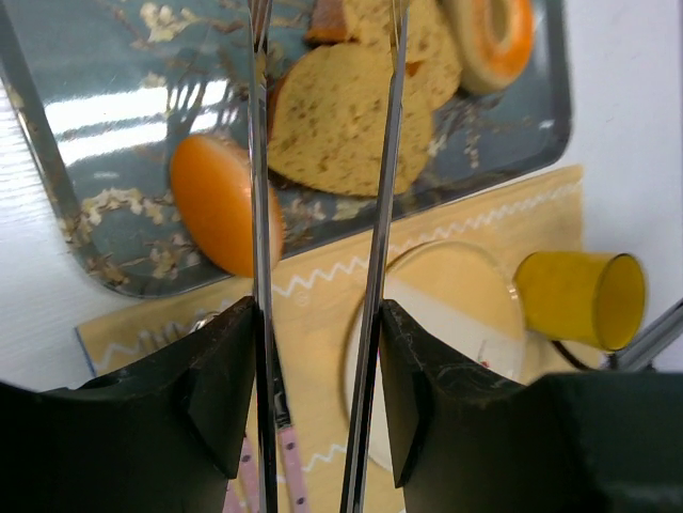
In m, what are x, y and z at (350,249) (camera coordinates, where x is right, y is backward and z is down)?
(0.013, -0.313, -0.008)

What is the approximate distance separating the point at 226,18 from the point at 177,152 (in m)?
0.092

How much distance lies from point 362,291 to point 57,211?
20.4 cm

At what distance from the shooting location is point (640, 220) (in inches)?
21.35

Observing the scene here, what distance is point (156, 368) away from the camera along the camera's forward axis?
0.276 ft

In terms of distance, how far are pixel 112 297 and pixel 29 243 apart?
0.161ft

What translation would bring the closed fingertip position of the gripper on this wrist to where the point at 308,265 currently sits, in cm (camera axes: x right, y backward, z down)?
(-1.2, -14.7, -1.3)

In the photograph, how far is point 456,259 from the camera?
1.200ft

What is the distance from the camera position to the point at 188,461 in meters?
0.079

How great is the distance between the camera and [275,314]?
0.947 feet

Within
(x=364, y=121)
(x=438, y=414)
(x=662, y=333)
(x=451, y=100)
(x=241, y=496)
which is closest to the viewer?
(x=438, y=414)

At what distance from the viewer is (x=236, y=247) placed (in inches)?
8.88

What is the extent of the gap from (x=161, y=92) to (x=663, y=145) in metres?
0.627

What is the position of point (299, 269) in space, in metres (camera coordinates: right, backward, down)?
(-0.024, -0.293, 0.006)

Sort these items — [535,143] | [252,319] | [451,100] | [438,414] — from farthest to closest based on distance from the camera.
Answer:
[535,143], [451,100], [252,319], [438,414]

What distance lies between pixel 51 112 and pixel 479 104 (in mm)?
316

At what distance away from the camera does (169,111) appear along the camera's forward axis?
23.7cm

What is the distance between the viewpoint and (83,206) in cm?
22.2

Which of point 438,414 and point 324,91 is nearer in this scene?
point 438,414

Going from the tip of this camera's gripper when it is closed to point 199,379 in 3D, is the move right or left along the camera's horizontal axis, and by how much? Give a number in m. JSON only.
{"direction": "left", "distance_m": 0.022}

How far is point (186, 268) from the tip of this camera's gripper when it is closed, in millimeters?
134

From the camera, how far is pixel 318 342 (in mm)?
309

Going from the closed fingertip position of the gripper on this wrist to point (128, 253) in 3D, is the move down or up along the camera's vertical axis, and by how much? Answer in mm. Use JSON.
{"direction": "up", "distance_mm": 21}

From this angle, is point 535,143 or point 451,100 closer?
point 451,100

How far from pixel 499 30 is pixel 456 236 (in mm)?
163

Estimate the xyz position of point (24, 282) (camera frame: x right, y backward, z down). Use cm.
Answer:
(-16.0, -21.4, 1.1)

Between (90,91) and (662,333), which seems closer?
(90,91)
